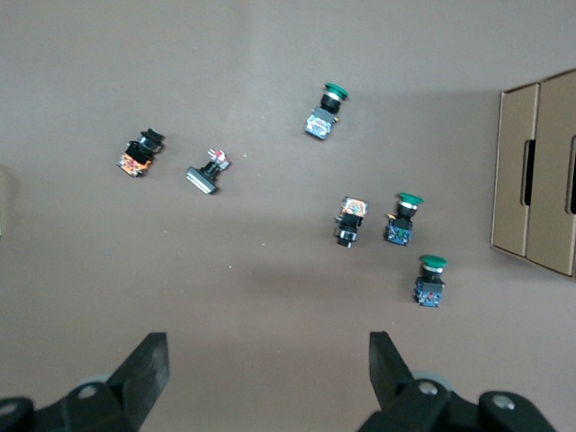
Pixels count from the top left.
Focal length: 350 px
What's the range from the camera to the point at column 276, row 159? Tell me briefly.
=> Roughly 21.7 inches from the viewpoint.
What's the 3D distance the point at column 535, row 53 to the point at column 201, row 186? Tell me briefly.
=> 21.4 inches
What distance separates the point at column 201, row 186 from the camera? Tell me briefly.
=> About 21.0 inches.
distance from the point at column 218, row 370 to the point at column 205, row 348? Tell me briefly.
=> Just about 1.8 inches.
